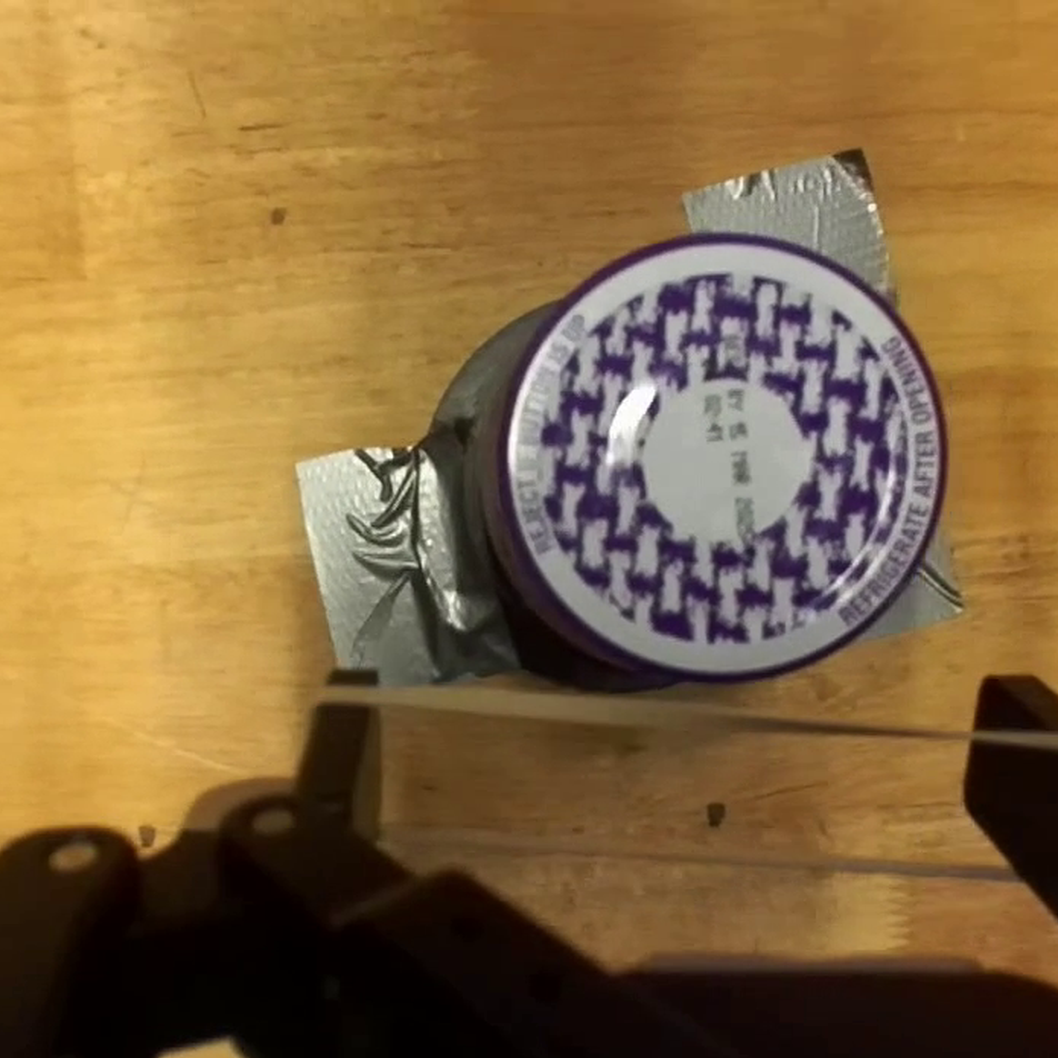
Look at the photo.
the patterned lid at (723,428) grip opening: 6.4cm
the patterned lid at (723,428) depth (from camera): 16.2cm
